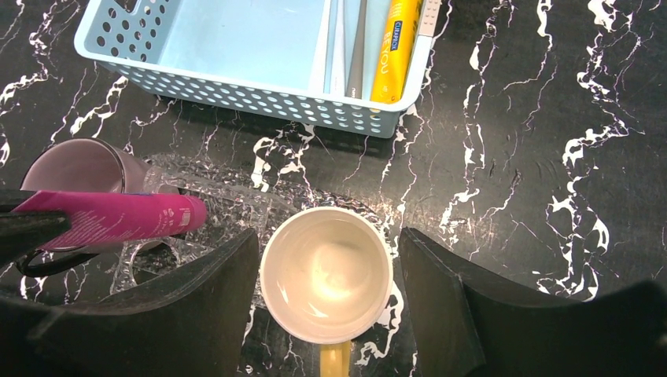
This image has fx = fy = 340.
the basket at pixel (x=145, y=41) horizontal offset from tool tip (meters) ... 0.18 left
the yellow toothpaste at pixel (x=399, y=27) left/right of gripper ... right
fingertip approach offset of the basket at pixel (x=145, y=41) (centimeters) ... 26
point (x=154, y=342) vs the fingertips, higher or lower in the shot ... lower
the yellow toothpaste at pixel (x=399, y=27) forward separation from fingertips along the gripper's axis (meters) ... 0.24
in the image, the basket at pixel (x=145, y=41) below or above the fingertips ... above
